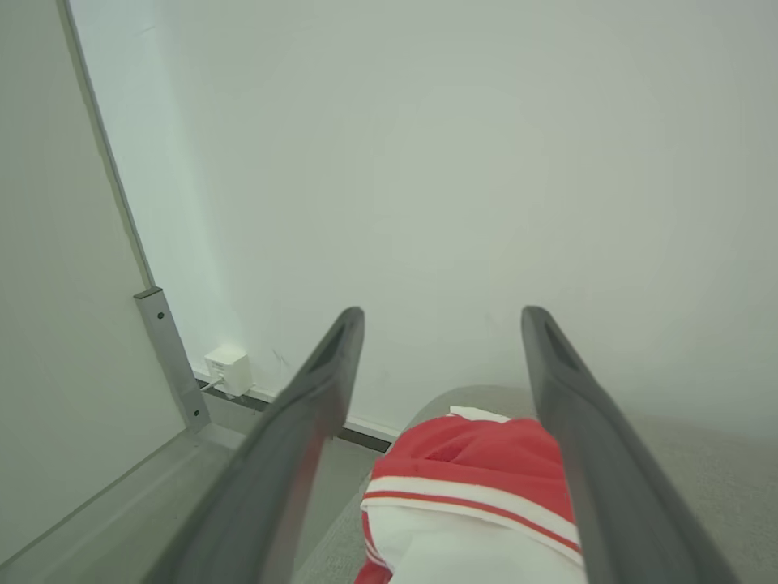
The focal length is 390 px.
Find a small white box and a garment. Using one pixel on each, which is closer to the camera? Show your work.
Small white box: pixel (226, 359), depth: about 85.0 cm
Garment: pixel (467, 516), depth: about 20.7 cm
Depths: 20.7 < 85.0
Closer to the camera: garment
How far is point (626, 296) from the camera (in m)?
0.491
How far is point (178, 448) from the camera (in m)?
0.771
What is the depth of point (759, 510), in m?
0.293
